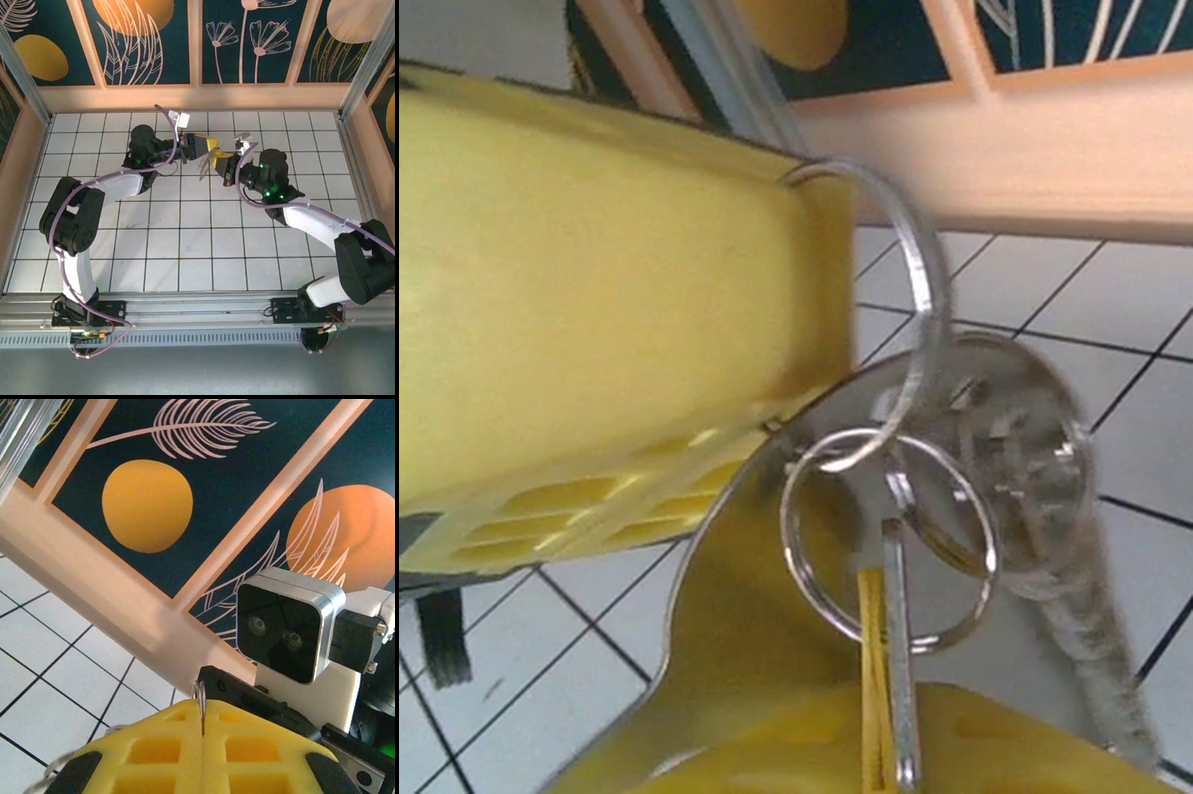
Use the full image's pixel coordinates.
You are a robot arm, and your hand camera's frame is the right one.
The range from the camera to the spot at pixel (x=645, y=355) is 64 mm.
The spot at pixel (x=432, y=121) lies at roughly 66 mm from the camera.
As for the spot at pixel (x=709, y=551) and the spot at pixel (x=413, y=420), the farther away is the spot at pixel (x=709, y=551).
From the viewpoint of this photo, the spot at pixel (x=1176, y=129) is 501 mm away.
